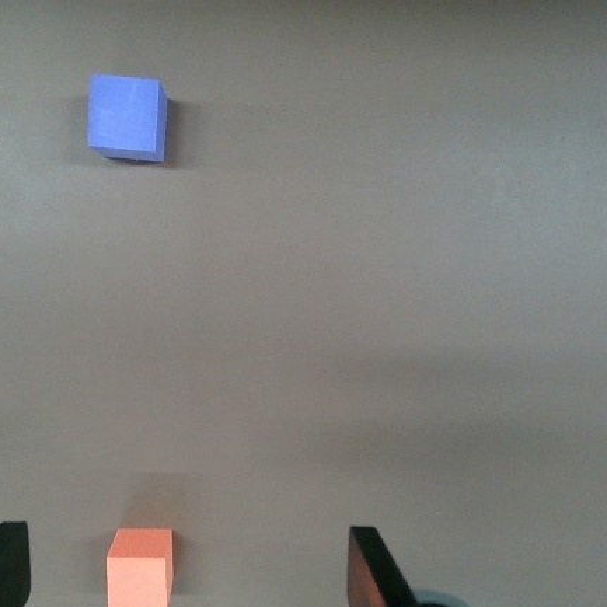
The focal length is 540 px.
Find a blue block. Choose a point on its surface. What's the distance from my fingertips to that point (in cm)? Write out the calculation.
Where the fingertips would meet: at (193, 536), depth ≈ 16.4 cm
Blue block: at (128, 105), depth ≈ 47.1 cm
Ahead = object depth − fingertip depth = 47.1 − 16.4 = 30.7 cm
Right of the fingertips ≈ -7.7 cm
Down from the fingertips ≈ -26.3 cm
Straight-line distance = √(ahead² + right² + down²) = √(30.7² + (-7.7)² + (-26.3)²) = 41.2 cm
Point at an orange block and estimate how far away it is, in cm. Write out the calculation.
Location: (139, 557)
Edges: (107, 571), (173, 571)
Apparent span = 173 − 107 = 66 px
Actual span ≈ 6.6 cm
Distance = focal length × actual span ÷ apparent span = 540 × 6.6 ÷ 66 = 54.0 cm
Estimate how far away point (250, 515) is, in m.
0.599
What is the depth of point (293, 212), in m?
0.544
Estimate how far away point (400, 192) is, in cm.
54.1
